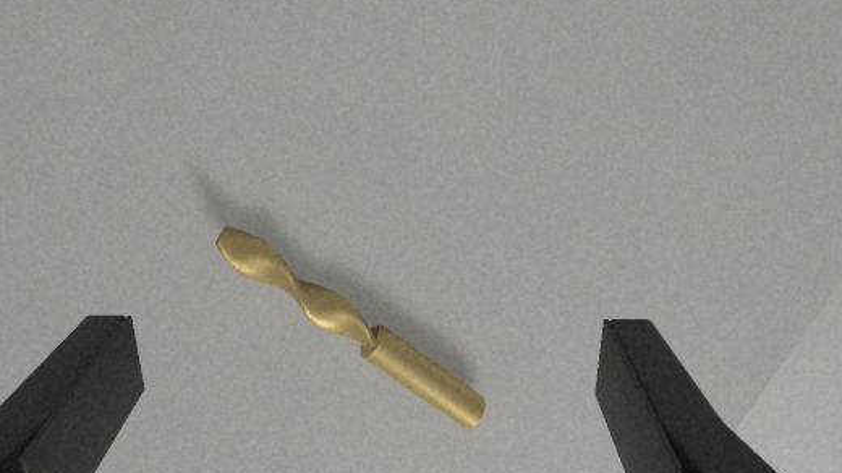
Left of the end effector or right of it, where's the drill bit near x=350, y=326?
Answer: left
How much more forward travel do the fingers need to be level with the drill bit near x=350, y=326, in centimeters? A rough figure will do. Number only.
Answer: 6
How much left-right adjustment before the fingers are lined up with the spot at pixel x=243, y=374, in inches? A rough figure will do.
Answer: left by 2
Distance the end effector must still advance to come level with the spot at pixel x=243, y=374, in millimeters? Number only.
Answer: 65
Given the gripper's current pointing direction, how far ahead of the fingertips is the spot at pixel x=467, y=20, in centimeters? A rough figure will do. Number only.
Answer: 9
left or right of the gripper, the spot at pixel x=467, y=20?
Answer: right
